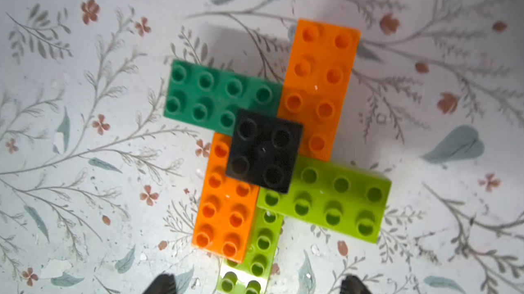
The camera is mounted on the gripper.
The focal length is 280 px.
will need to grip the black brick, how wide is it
3.1 centimeters
